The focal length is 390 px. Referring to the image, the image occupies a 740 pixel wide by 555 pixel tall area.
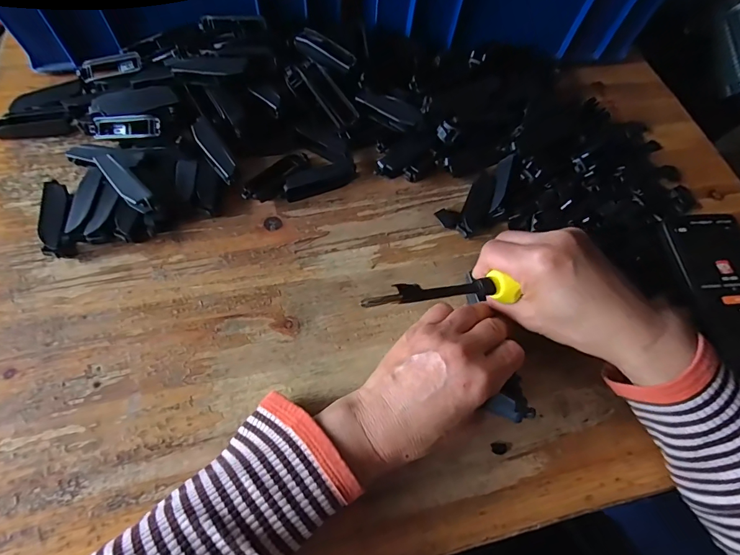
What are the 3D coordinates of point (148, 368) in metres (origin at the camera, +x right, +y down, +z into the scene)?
(-0.162, 0.066, 0.282)

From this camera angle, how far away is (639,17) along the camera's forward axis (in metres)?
0.442

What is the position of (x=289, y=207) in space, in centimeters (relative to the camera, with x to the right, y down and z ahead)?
(-7.4, -6.5, 35.6)

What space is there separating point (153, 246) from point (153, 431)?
0.149 metres

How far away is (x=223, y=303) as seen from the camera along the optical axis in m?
0.309

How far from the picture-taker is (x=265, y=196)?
0.356 meters

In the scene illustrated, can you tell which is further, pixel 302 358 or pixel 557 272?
pixel 302 358

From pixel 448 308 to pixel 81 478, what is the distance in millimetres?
265

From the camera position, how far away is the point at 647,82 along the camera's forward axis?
47.3cm

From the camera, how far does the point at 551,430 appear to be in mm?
286

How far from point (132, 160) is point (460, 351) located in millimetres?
324

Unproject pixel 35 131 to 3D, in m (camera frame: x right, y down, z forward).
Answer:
(-0.316, -0.138, 0.364)

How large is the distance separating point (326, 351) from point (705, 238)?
36.0cm

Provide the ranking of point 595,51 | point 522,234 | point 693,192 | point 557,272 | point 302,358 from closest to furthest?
1. point 557,272
2. point 522,234
3. point 302,358
4. point 693,192
5. point 595,51

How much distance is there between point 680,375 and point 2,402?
1.422 feet

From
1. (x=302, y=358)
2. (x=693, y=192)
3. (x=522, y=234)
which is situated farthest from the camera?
(x=693, y=192)

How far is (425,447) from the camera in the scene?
229mm

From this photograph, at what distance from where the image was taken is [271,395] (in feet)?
0.851

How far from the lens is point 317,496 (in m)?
0.211

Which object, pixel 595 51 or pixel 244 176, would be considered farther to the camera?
pixel 595 51

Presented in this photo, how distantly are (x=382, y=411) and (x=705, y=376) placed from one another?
0.185 metres

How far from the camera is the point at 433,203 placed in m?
0.372

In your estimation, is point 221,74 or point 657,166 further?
point 657,166
